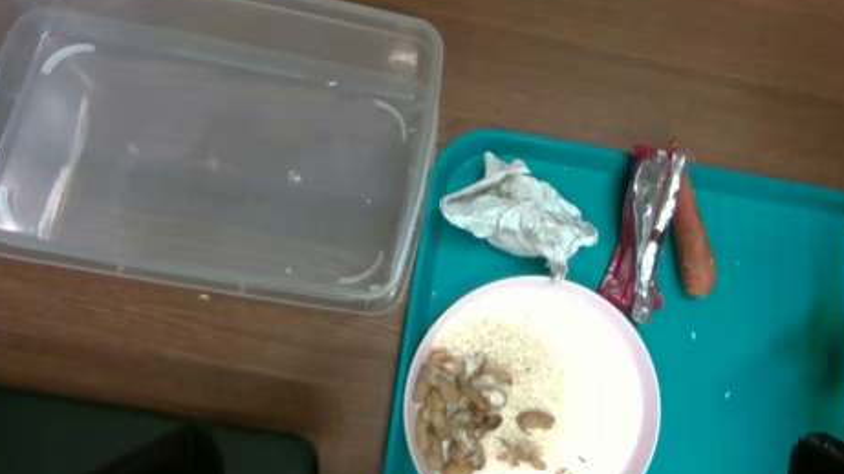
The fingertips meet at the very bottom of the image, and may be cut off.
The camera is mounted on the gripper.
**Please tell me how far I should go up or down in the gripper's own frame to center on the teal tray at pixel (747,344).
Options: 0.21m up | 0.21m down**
0.21m down

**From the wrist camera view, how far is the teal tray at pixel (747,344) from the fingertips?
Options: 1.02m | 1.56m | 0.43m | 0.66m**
0.43m

